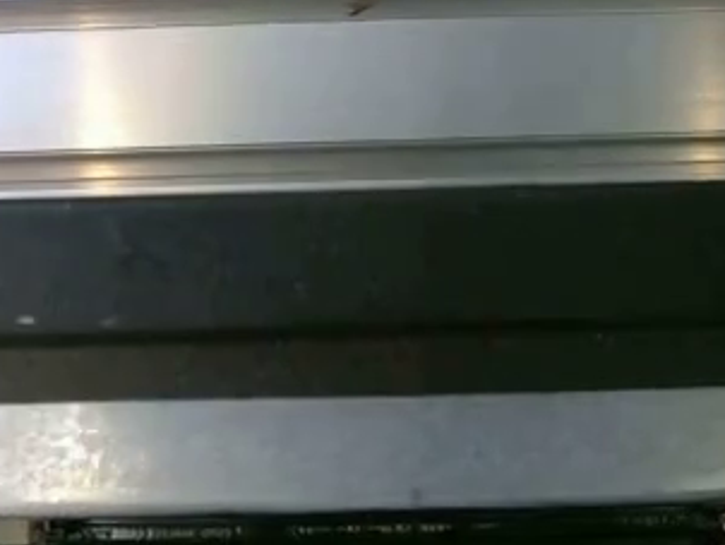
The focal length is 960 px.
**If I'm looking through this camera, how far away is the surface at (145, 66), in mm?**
236 mm.

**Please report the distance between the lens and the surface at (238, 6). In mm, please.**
236 mm.

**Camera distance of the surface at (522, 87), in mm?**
237 mm.

